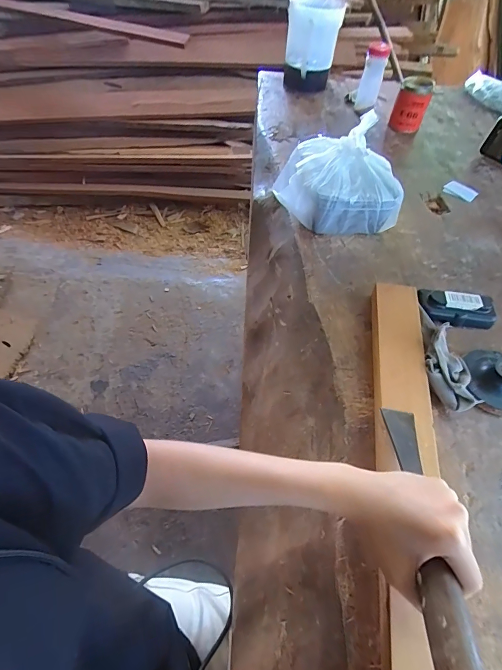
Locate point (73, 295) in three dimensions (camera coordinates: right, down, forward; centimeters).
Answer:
(-70.6, -14.8, 146.1)

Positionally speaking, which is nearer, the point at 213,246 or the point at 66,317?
the point at 66,317

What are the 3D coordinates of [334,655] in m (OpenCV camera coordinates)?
(0.072, 0.276, 0.296)

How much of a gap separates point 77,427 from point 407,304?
0.416 meters

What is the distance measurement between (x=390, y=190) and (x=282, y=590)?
21.23 inches

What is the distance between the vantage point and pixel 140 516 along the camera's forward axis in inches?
38.38

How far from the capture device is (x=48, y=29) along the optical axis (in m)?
1.817

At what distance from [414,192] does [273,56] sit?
3.887 ft

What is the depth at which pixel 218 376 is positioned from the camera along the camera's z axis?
1.249 meters

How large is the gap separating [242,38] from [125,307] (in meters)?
1.195

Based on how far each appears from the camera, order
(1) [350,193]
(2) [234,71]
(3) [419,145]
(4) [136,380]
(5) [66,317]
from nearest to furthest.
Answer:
(1) [350,193] < (3) [419,145] < (4) [136,380] < (5) [66,317] < (2) [234,71]

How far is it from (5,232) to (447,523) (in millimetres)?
2062

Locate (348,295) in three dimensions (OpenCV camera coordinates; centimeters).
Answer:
(14.1, -5.4, 53.3)

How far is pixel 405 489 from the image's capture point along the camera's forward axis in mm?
287

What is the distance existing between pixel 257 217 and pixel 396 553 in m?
0.607

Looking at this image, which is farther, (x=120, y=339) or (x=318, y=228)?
(x=120, y=339)

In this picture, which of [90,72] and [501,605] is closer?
[501,605]

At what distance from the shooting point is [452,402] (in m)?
0.416

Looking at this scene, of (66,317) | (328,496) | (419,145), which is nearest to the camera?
(328,496)

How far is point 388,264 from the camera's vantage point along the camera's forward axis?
1.875 ft

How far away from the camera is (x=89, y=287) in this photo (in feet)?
4.879

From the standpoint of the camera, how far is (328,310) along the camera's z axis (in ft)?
1.697

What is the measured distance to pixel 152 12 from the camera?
5.761 feet
